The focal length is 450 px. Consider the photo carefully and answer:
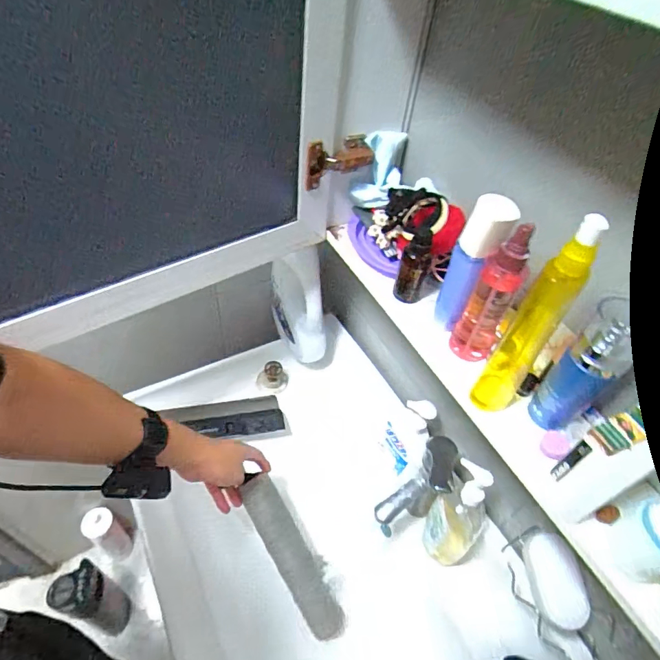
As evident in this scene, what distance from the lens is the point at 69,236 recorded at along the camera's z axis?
40.5 cm

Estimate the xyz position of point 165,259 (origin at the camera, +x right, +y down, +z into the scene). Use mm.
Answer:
(-185, -79, 503)

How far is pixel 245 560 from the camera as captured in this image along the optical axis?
0.742 m

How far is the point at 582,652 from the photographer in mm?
552

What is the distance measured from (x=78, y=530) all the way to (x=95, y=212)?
1052 millimetres

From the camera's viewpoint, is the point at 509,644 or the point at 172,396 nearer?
the point at 509,644

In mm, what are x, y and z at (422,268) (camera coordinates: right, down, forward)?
(106, -71, 513)

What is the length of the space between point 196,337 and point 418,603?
58.1cm

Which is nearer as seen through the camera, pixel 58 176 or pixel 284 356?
pixel 58 176

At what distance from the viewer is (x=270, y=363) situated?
2.797 feet

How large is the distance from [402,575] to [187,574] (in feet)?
1.135

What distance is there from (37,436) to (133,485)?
0.120 meters

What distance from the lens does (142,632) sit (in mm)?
1213

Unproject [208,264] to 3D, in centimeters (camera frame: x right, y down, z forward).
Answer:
(-14.6, -7.9, 53.9)

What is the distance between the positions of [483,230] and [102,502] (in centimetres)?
117.9

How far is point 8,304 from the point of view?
1.400ft

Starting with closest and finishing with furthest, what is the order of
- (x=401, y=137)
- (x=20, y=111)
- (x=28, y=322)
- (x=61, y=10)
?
1. (x=61, y=10)
2. (x=20, y=111)
3. (x=28, y=322)
4. (x=401, y=137)

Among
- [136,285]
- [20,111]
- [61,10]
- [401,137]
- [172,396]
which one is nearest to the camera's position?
[61,10]

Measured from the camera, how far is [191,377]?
848mm

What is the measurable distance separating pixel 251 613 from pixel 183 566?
0.129m

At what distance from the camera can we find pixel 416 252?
494mm

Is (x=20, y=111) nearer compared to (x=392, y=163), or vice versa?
(x=20, y=111)

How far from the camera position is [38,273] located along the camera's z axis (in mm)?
421
